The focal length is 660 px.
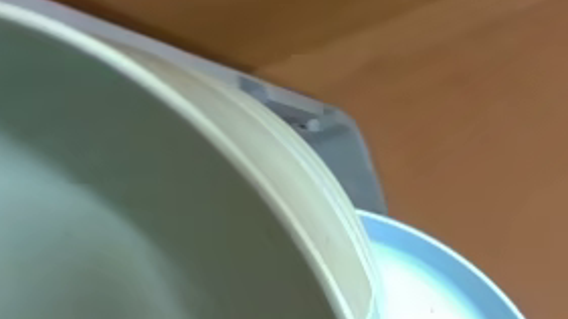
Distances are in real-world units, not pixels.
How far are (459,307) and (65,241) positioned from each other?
0.133 m

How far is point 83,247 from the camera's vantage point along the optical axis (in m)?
0.144

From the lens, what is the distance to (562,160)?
0.388m

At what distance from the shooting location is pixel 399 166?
0.434m

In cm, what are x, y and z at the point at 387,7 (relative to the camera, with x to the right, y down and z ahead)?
(6.9, -10.1, 42.9)

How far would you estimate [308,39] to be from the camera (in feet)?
1.494

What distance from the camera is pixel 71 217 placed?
0.142 meters

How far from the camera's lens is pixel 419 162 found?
42.8 cm

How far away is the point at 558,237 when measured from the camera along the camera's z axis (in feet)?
1.270

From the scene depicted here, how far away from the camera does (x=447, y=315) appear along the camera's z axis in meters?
0.218

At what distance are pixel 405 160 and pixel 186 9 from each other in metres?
0.167

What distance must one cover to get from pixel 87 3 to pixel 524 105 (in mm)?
260

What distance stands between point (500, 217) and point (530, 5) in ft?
0.451

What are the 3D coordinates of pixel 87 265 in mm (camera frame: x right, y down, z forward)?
(-40, 22, 145)

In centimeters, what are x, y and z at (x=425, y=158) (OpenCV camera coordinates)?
(9.5, -0.1, 42.6)

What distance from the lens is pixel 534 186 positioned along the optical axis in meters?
0.395

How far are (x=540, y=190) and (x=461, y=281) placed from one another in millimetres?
205
